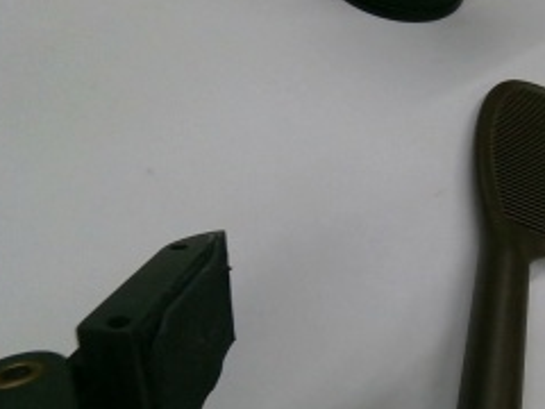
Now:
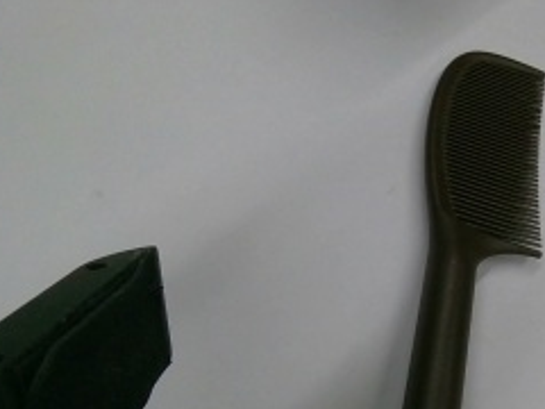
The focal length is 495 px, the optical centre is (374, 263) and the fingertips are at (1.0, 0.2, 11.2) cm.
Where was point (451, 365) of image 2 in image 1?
[512, 351]
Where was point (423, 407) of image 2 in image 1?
[485, 390]
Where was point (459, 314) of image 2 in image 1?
[517, 304]
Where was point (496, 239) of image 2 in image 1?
out of view
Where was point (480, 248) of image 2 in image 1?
[531, 248]
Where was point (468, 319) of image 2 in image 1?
[525, 311]
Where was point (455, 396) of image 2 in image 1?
[517, 383]
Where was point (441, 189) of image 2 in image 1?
[492, 192]
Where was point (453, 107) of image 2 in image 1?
[498, 125]
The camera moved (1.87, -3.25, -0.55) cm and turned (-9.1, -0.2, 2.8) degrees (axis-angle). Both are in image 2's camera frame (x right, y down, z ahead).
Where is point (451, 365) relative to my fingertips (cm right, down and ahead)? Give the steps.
In image 1: (512, 351)
Lens distortion: small
With the camera's turn undone = (512, 351) rotated by (9.1, 0.2, -2.8) degrees = (514, 265)
Shift in y = 265 - 365 = -100 px
Pixels from centre = 265 - 263 = 2 px
Depth = (focal length · move down - pixels from centre · move ahead) / shift = (495 · (-3.25) - 2 · (-0.55)) / (-100) = (-1608.75 - (-1.1)) / (-100) = -1607.65 / (-100) = 16.1 cm
Right of the camera = (x - centre x) · depth / focal length = (451 - 374) · 16.1 / 495 = 2.5 cm
Down from the camera = (y - centre y) · depth / focal length = (365 - 263) · 16.1 / 495 = 3.3 cm
Offset = (right, down, depth) - fingertips = (2.5, 3.3, 16.1) - (1.0, 0.2, 11.2) = (1.5, 3.1, 4.9) cm
Would closing now pinch that exact spot? no
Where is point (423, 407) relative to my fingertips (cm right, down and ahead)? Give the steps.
In image 1: (485, 390)
Lens distortion: small
With the camera's turn undone = (485, 390) rotated by (9.1, 0.2, -2.8) degrees = (488, 304)
Shift in y = 304 - 407 = -103 px
Pixels from centre = 304 - 263 = 41 px
Depth = (focal length · move down - pixels from centre · move ahead) / shift = (495 · (-3.25) - 41 · (-0.55)) / (-103) = (-1608.75 - (-22.55)) / (-103) = -1586.2 / (-103) = 15.4 cm
Right of the camera = (x - centre x) · depth / focal length = (423 - 374) · 15.4 / 495 = 1.5 cm
Down from the camera = (y - centre y) · depth / focal length = (407 - 263) · 15.4 / 495 = 4.5 cm
Offset = (right, down, depth) - fingertips = (1.5, 4.5, 15.4) - (1.0, 0.2, 11.2) = (0.5, 4.3, 4.2) cm
Would closing now pinch that exact spot? no
